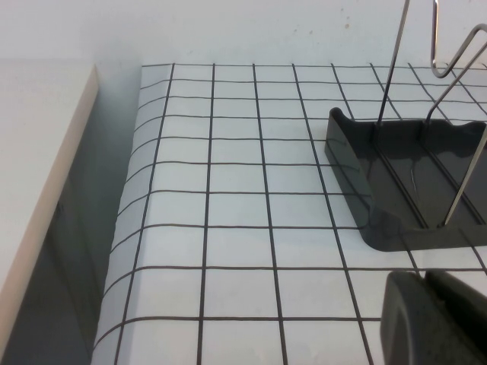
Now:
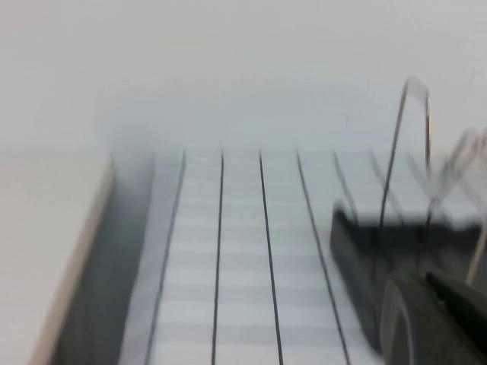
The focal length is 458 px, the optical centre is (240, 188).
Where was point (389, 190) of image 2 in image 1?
[389, 96]
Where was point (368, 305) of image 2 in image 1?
[363, 201]
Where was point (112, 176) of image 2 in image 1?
[97, 88]
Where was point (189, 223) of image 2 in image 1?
[179, 130]
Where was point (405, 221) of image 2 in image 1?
[404, 123]
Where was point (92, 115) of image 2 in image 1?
[70, 20]
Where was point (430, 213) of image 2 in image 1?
[430, 115]
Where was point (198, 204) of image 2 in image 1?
[187, 111]
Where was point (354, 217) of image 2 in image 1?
[350, 121]
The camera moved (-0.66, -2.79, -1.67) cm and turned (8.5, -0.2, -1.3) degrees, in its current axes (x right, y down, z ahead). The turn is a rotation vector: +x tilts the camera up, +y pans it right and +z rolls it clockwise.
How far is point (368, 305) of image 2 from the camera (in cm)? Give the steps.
Match in image 1: (363, 201)
Lens distortion: small
Without the rotation = (363, 201) rotated by (-8.5, 0.2, 1.3) degrees = (366, 273)
Disparity in y = 273 - 305 = -32 px
Pixels from centre = 273 - 188 = 85 px
Depth = (focal length * move down - pixels from centre * move ahead) / disparity = (458 * (-2.79) - 85 * (-1.67)) / (-32) = (-1277.82 - (-141.95)) / (-32) = -1135.87 / (-32) = 35.5 cm
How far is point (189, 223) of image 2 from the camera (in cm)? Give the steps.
Match in image 1: (179, 130)
Lens distortion: small
Without the rotation = (179, 130) rotated by (-8.5, 0.2, 1.3) degrees = (182, 197)
Disparity in y = 197 - 223 = -26 px
Pixels from centre = 197 - 188 = 9 px
Depth = (focal length * move down - pixels from centre * move ahead) / disparity = (458 * (-2.79) - 9 * (-1.67)) / (-26) = (-1277.82 - (-15.03)) / (-26) = -1262.79 / (-26) = 48.6 cm
